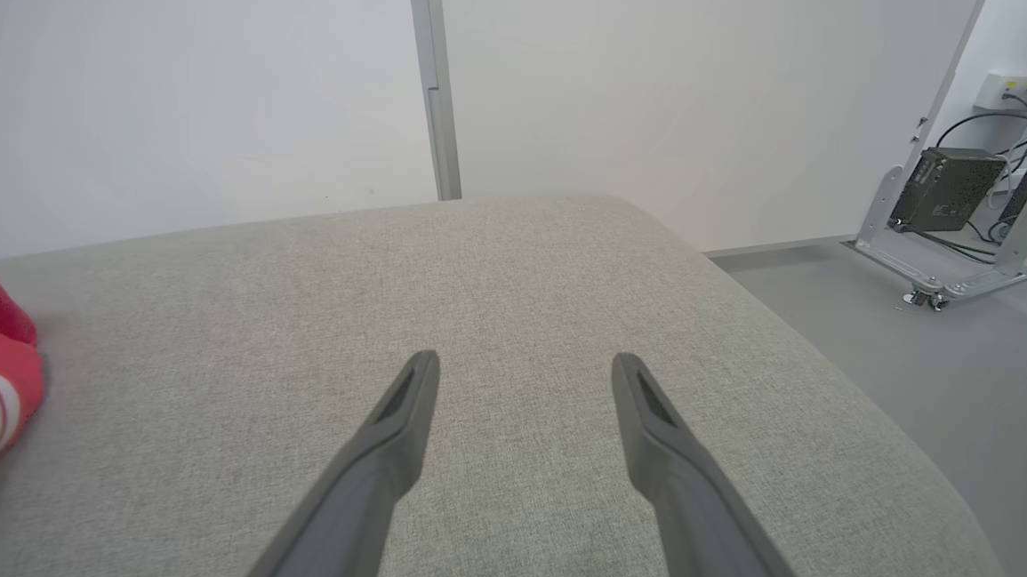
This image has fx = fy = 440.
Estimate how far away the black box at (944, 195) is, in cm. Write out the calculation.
True span ≈ 22.1 cm
Endpoints: (927, 230), (969, 148)
Span in pixels = √((969 - 927)² + (230 - 148)²) = 92 px
Depth = focal length × true span / span in pixels = 440 × 22.1 / 92 = 105.7 cm
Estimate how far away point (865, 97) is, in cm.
79.5
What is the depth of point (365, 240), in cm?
39.1
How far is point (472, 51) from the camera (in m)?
0.62
